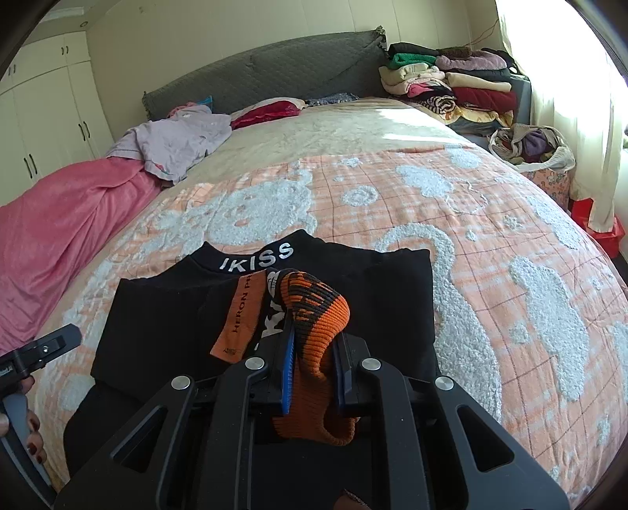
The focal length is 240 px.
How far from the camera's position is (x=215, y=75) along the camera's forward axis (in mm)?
1436

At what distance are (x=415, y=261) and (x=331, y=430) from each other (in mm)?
176

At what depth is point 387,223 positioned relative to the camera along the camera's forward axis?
31.1cm

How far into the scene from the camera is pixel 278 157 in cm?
63.0

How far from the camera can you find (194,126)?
1.080 m

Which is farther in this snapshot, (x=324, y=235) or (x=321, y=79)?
(x=321, y=79)

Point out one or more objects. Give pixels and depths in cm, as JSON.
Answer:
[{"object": "orange cuff", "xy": [317, 314], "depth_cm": 10.3}, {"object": "bed", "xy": [510, 243], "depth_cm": 23.4}]

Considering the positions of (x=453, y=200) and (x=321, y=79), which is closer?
(x=453, y=200)

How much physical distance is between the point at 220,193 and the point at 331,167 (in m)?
0.251

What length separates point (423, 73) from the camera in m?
1.045

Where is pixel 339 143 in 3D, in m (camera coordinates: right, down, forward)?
(0.079, -0.324, 0.629)

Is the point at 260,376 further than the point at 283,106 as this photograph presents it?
No

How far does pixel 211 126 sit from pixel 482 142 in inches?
64.47

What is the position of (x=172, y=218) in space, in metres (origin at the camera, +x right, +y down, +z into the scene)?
(-0.306, -0.086, 0.461)

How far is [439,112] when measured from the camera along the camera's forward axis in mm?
1072

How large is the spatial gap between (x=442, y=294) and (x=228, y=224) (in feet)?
1.086

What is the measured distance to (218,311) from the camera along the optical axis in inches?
8.19

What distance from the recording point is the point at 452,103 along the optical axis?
1.030m
